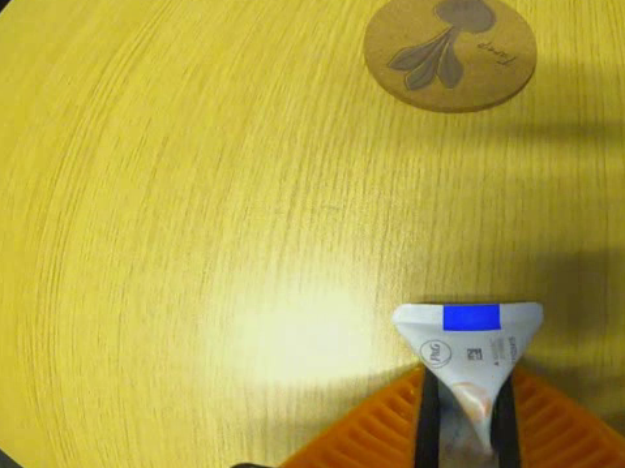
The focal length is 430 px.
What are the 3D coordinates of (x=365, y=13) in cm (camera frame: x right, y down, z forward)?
(1.8, -12.5, 18.5)

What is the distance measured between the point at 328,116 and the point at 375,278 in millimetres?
80

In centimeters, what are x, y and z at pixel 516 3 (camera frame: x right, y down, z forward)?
(9.5, -13.9, 16.8)

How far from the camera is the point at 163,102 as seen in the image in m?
0.196

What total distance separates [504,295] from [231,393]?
0.386 ft

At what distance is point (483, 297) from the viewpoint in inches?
5.62

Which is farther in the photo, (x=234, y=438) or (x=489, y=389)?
(x=234, y=438)

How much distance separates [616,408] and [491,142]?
137 mm

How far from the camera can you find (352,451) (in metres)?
0.096

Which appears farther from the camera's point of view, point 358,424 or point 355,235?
point 355,235

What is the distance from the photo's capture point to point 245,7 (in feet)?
0.661

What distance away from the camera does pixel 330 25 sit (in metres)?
0.186

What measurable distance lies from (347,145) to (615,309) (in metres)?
0.133

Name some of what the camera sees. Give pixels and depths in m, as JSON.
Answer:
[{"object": "white toothpaste tube", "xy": [470, 342], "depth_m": 0.120}, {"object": "round cork coaster", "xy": [449, 50], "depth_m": 0.166}, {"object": "wooden desktop", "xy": [159, 159], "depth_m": 0.188}]

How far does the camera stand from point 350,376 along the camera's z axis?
149 mm

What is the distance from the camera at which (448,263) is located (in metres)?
0.149

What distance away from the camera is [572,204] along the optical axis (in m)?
0.141
